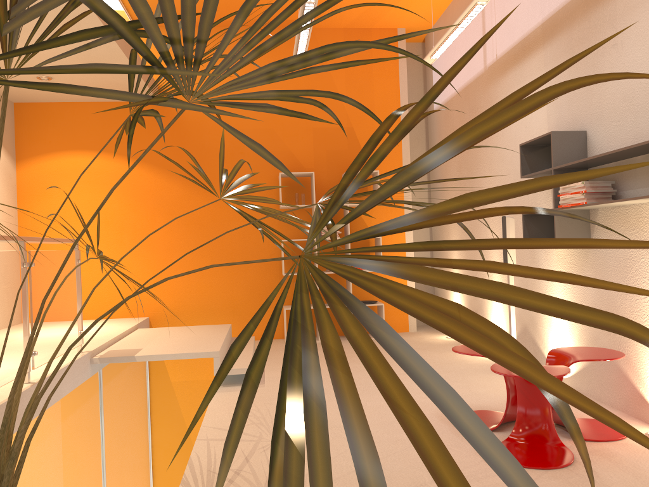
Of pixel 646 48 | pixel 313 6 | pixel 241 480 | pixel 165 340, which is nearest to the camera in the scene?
pixel 241 480

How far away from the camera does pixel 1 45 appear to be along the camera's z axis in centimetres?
101

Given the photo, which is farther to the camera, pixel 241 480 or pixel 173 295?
pixel 173 295

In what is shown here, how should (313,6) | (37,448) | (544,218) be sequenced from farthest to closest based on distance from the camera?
(544,218) → (313,6) → (37,448)

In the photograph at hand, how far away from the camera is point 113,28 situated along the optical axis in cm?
100

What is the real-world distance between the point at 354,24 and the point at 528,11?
281cm

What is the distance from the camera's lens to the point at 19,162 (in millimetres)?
6625

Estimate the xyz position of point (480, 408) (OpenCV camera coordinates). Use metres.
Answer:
(1.05, 1.10, 3.76)

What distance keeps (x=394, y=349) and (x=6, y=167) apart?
22.3 feet

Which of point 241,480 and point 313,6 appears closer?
point 241,480

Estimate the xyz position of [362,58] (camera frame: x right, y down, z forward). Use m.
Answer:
(0.48, -2.33, 7.07)

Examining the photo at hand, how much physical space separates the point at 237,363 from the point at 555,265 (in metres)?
2.71

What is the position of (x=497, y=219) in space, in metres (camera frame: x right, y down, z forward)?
(1.65, -0.23, 5.37)

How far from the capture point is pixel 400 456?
9.69 ft

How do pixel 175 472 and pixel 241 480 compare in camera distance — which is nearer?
pixel 241 480

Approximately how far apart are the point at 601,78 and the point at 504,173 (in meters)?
4.59

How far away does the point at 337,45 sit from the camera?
4.07 feet

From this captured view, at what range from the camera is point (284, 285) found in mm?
6940

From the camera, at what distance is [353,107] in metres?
7.05

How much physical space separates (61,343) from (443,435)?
7.43ft

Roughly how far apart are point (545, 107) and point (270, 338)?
417 cm

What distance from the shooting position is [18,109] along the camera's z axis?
6.63m

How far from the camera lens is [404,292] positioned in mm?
779
